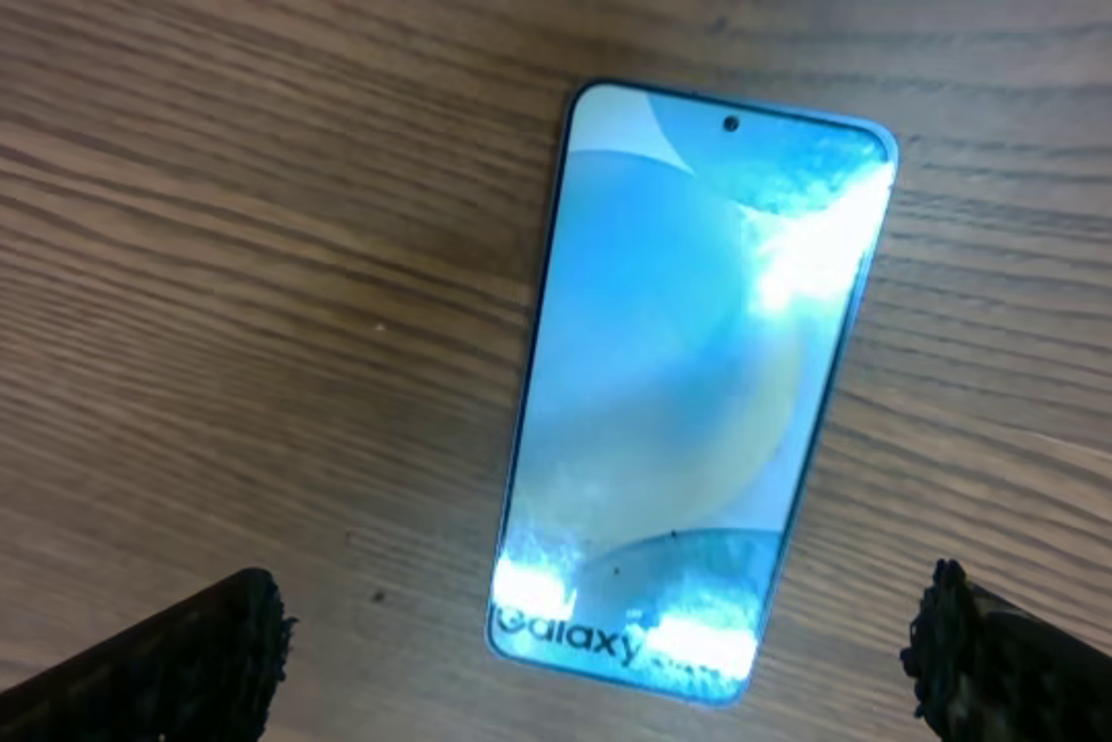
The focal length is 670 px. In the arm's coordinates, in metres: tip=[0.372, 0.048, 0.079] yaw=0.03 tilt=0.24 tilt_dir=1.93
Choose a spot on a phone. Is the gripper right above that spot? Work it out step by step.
Phone: at (717, 213)
Spot straight below the gripper: (631, 436)
Error right in the picture ≈ 0.019 m
Error up in the picture ≈ 0.055 m
Picture right, in the arm's axes = (cos(yaw), sin(yaw)) = (cos(0.03), sin(0.03)) = (1.000, 0.030)
Picture up, in the arm's axes = (-sin(yaw), cos(yaw)) = (-0.030, 1.000)
Move = error right × picture right + error up × picture up = 0.019 × (1.000, 0.030) + 0.055 × (-0.030, 1.000) = (0.017, 0.056) m
Target = tip + move = (0.372, 0.048) + (0.017, 0.056) = (0.389, 0.104) m
Length of the move = √(0.017² + 0.056²) = 0.059 m
Lined up (within 0.02 m)? 0.059 ≥ 0.02, so no
